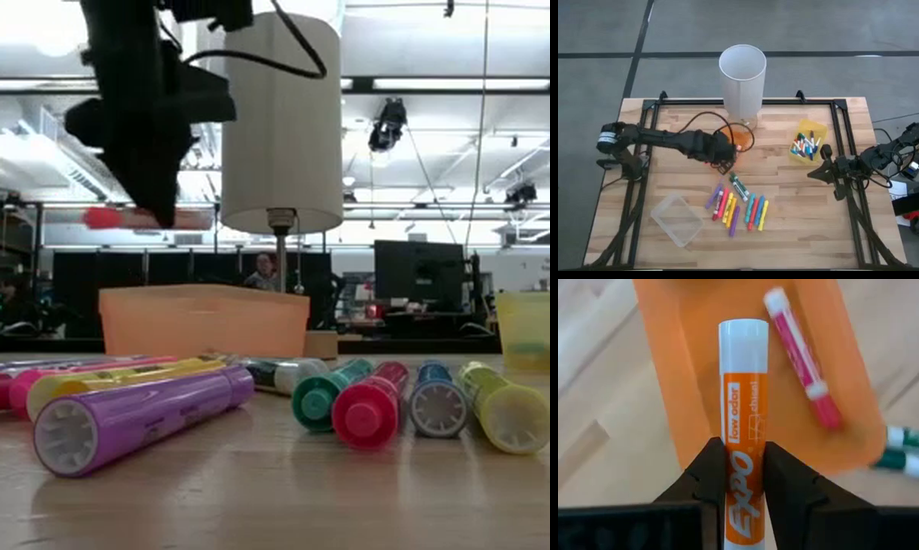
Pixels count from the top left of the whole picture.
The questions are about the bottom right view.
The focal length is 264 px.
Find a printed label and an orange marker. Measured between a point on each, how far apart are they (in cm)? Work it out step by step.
Printed label: pixel (742, 449), depth ≈ 9.3 cm
Orange marker: pixel (744, 379), depth ≈ 9.2 cm
Difference across the image ≈ 2.4 cm
Depth difference = 9.3 - 9.2 = 0.1 cm
Total distance = √(difference across the image² + depth difference²) = √(2.4² + 0.1²) = 2.4 cm
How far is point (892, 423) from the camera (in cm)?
21.4
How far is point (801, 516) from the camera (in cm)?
6.3
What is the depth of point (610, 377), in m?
0.26
